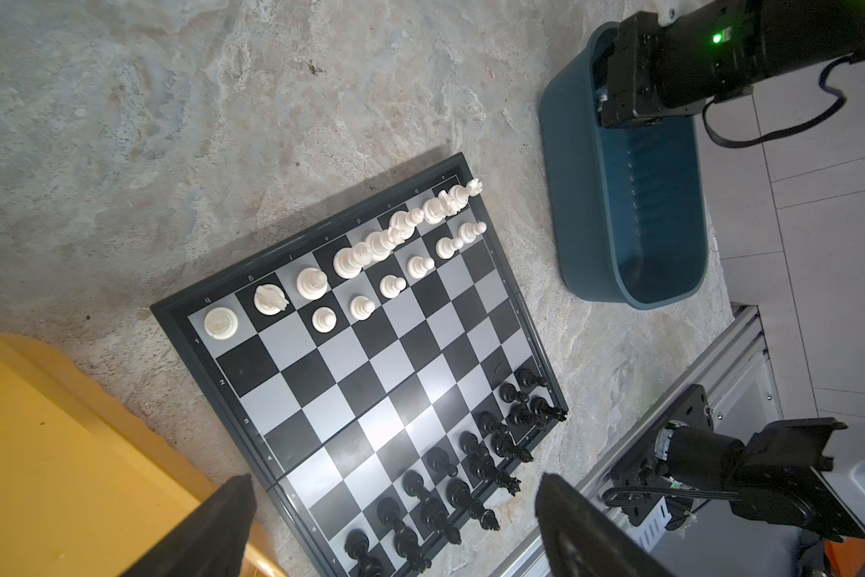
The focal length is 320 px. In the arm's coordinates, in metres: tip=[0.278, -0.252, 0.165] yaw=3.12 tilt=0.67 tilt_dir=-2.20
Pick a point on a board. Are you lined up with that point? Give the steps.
Board: pixel (335, 406)
Spot straight below the gripper: (307, 401)
Offset right in the image ≈ 0.020 m
Offset up in the image ≈ -0.006 m
Image right, in the arm's axes = (cos(yaw), sin(yaw)) = (cos(3.12), sin(3.12)) = (-1.000, 0.022)
Image up, in the arm's axes = (-sin(yaw), cos(yaw)) = (-0.022, -1.000)
Move = offset right · image right + offset up · image up = 0.020 · (-1.000, 0.022) + (-0.006) · (-0.022, -1.000) = (-0.020, 0.006) m
Goal = tip + move = (0.278, -0.252) + (-0.020, 0.006) = (0.258, -0.246) m
Length of the move = √((-0.020)² + 0.006²) = 0.021 m
Lined up (within 0.02 m)? 0.021 ≥ 0.02, so no
